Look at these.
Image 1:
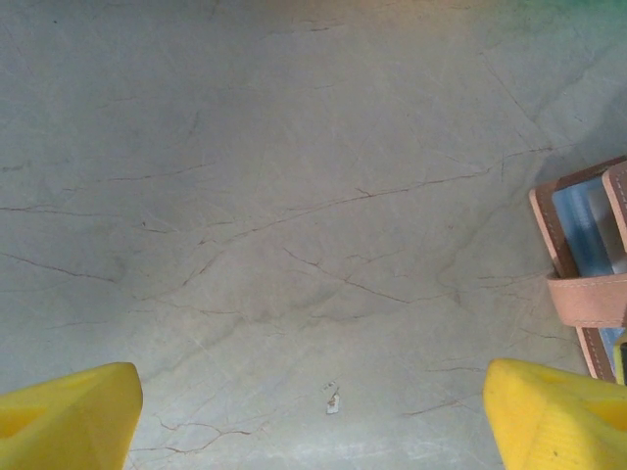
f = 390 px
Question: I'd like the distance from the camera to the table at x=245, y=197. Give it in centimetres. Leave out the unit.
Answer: 17

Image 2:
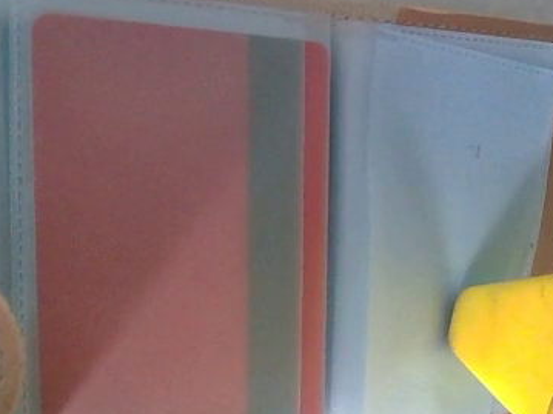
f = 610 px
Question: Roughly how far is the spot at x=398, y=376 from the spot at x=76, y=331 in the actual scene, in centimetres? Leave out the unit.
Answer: 7

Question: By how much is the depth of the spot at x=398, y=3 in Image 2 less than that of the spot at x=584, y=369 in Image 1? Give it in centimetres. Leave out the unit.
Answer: 5

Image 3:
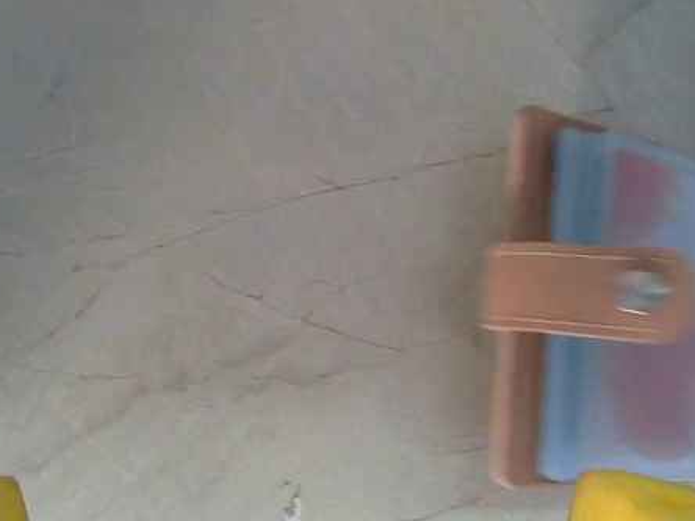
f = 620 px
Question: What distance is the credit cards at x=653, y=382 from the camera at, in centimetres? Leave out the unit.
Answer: 17

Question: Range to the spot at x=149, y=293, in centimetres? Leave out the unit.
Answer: 16

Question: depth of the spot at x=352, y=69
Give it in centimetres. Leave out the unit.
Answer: 19

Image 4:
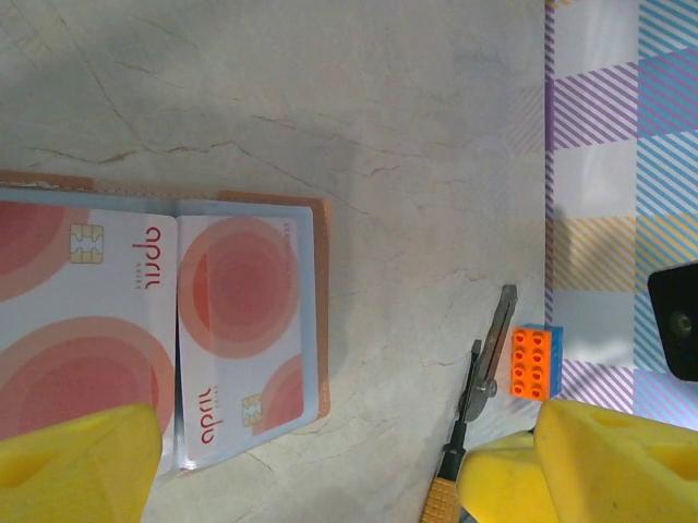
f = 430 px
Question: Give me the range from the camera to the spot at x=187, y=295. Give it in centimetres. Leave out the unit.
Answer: 15

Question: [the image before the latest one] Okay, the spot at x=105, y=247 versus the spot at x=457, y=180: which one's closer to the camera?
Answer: spot at x=105, y=247

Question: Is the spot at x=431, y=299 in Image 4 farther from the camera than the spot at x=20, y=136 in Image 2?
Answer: yes

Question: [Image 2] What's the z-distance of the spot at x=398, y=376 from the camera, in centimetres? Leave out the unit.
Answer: 14

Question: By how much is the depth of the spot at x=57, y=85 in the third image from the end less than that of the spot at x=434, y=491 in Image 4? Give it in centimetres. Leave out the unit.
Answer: 19

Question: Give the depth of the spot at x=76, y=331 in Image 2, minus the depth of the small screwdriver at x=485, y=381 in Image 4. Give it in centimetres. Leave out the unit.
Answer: -25

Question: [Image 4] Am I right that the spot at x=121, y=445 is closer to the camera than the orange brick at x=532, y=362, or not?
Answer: yes

